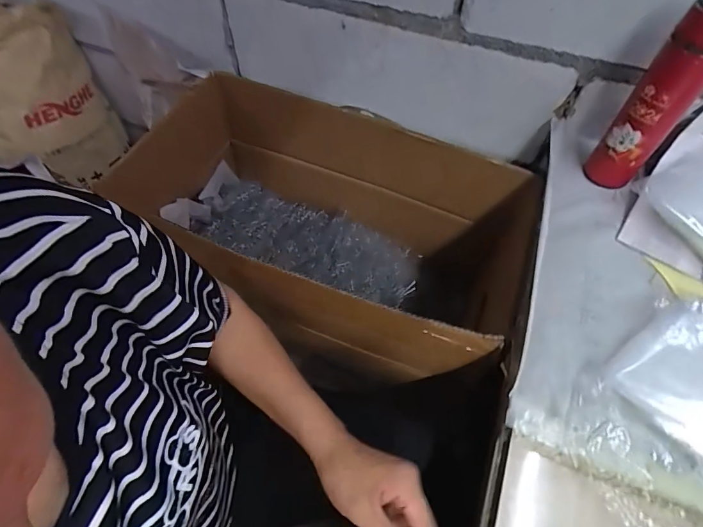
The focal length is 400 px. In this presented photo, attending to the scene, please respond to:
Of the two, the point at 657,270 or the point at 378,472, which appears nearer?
the point at 378,472

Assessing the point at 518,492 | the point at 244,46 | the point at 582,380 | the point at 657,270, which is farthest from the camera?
the point at 244,46

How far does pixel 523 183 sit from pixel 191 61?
0.687 m

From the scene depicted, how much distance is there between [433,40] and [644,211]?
39.8cm

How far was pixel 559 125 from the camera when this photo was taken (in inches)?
26.07

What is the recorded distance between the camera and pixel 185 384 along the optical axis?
0.349 meters

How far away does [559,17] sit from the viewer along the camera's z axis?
0.665m

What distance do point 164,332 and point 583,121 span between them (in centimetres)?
67.9

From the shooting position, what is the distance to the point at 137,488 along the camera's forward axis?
25.8 centimetres

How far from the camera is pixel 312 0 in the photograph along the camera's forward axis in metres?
0.623

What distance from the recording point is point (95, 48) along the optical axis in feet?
2.897

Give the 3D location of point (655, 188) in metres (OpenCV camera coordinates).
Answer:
(0.406, -0.100, 0.528)

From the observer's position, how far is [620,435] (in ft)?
1.287

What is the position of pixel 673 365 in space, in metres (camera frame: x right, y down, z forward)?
(0.340, 0.108, 0.417)

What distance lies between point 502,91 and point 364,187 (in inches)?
12.22

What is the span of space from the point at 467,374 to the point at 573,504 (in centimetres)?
21.5

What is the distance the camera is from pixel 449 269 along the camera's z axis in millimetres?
848

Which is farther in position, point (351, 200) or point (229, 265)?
point (351, 200)

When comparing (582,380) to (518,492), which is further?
(582,380)

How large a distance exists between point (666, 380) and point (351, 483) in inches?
13.47

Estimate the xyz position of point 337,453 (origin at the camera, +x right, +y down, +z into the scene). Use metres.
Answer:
(-0.013, 0.167, 0.347)

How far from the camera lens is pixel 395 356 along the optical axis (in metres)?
0.585

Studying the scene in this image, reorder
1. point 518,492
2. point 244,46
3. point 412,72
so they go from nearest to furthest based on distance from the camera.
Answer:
point 518,492
point 412,72
point 244,46
